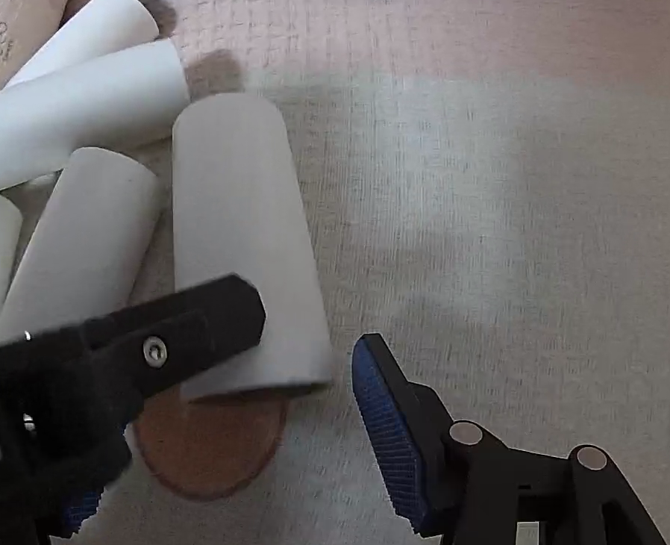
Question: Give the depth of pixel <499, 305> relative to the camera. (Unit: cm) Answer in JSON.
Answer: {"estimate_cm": 17.0}

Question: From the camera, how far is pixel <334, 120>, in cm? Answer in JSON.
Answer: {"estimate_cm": 21.3}

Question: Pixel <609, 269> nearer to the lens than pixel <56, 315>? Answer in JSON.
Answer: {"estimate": false}

